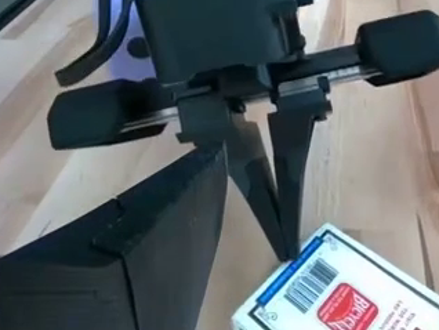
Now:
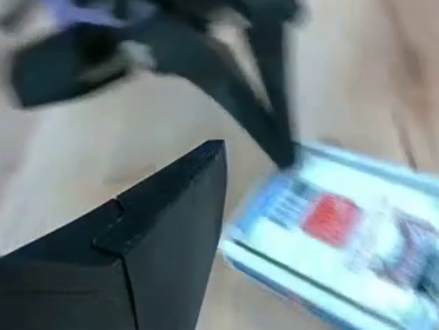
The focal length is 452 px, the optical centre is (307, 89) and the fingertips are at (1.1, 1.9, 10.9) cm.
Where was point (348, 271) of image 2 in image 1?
out of view
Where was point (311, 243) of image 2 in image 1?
out of view
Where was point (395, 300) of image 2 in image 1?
out of view
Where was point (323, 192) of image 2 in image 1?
[340, 278]
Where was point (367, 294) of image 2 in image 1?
out of view
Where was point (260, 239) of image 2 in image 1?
[275, 318]
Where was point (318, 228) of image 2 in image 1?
[332, 316]
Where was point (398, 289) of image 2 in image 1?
out of view
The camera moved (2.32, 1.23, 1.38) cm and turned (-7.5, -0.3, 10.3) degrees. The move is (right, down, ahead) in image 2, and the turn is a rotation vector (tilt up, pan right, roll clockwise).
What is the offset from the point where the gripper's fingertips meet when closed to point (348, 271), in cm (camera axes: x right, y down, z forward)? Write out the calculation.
Same point in image 1: out of view, so can't triangulate
Depth ≈ 18.4 cm
Right of the camera = (x - centre x) · depth / focal length = (348 - 307) · 18.4 / 452 = 1.7 cm
Down from the camera = (y - centre y) · depth / focal length = (271 - 89) · 18.4 / 452 = 7.4 cm
Offset = (right, down, depth) - fingertips = (1.7, 7.4, 18.4) - (1.1, 1.9, 10.9) = (0.6, 5.5, 7.5) cm
If I closed now, would that point be between the fingertips? no
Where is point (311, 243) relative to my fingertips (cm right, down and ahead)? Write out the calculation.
Same point in image 1: out of view, so can't triangulate
Depth ≈ 19.4 cm
Right of the camera = (x - centre x) · depth / focal length = (311 - 307) · 19.4 / 452 = 0.2 cm
Down from the camera = (y - centre y) · depth / focal length = (243 - 89) · 19.4 / 452 = 6.6 cm
Offset = (right, down, depth) - fingertips = (0.2, 6.6, 19.4) - (1.1, 1.9, 10.9) = (-0.9, 4.7, 8.5) cm
If I closed now, would that point be between the fingertips? no
